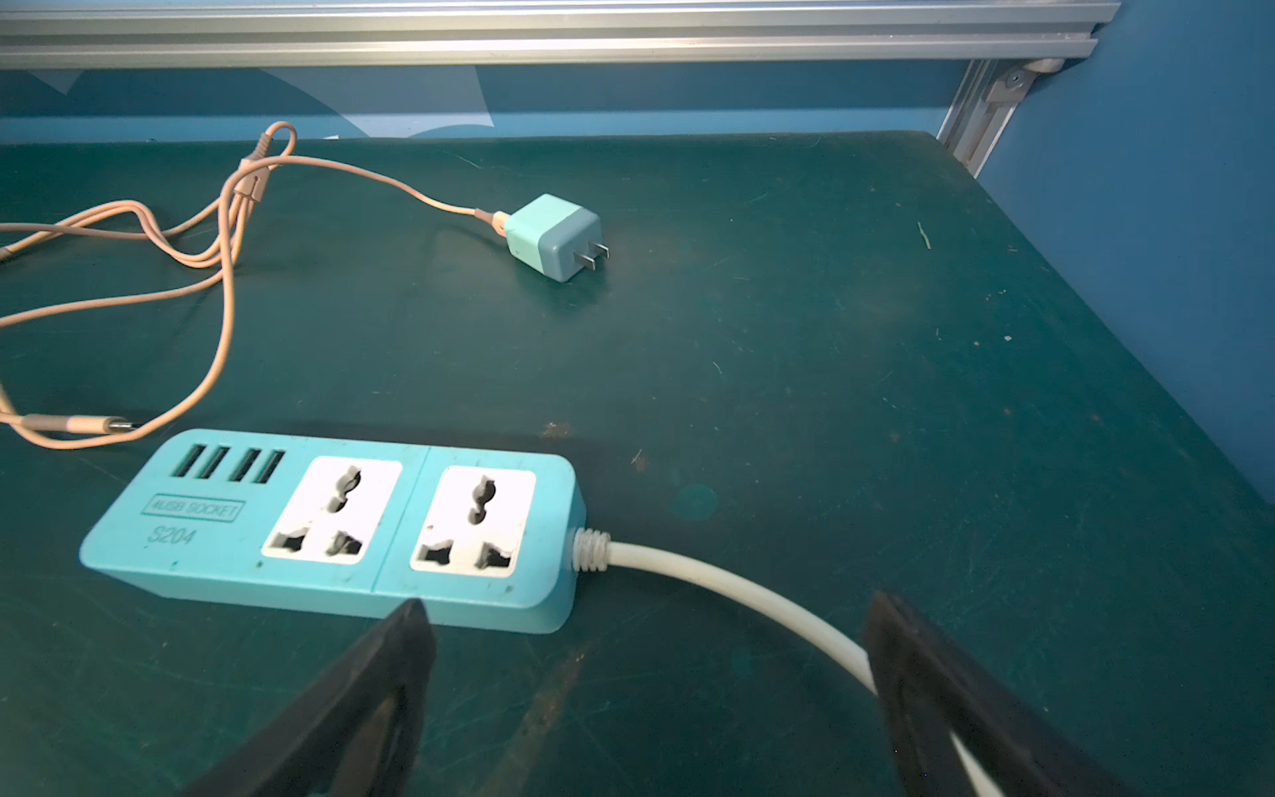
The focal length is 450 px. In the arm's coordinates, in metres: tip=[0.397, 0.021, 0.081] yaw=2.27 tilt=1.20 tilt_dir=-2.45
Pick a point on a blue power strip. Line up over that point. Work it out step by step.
Blue power strip: pixel (331, 525)
Spot straight below the gripper: (640, 693)
Error right in the image ≈ -0.106 m
Error up in the image ≈ 0.039 m
Image right, in the arm's axes = (cos(yaw), sin(yaw)) = (cos(2.27), sin(2.27)) = (-0.644, 0.765)
Image up, in the arm's axes = (-sin(yaw), cos(yaw)) = (-0.765, -0.644)
Move = error right × image right + error up × image up = -0.106 × (-0.644, 0.765) + 0.039 × (-0.765, -0.644) = (0.038, -0.106) m
New position = tip + move = (0.397, 0.021) + (0.038, -0.106) = (0.435, -0.085) m
Distance to move = √(0.038² + (-0.106)²) = 0.113 m
Lined up before moving (within 0.02 m)? 0.113 ≥ 0.02, so no
